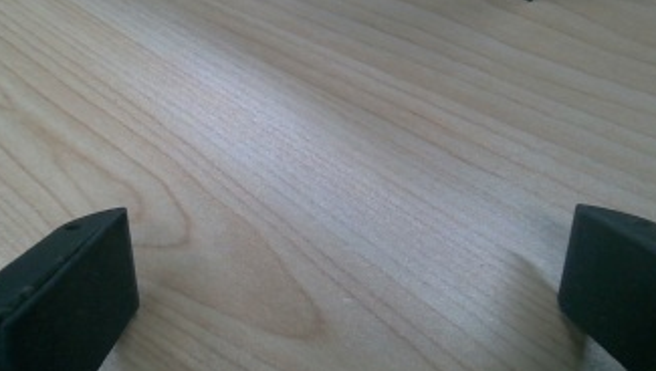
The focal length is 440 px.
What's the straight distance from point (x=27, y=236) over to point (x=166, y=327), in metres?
0.041

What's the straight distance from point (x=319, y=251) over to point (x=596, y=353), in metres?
0.062

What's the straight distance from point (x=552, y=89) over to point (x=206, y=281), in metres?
0.107

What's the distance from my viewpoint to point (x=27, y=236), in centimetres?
9.9

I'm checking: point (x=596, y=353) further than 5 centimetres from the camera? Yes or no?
Yes

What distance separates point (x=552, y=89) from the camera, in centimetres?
12.7

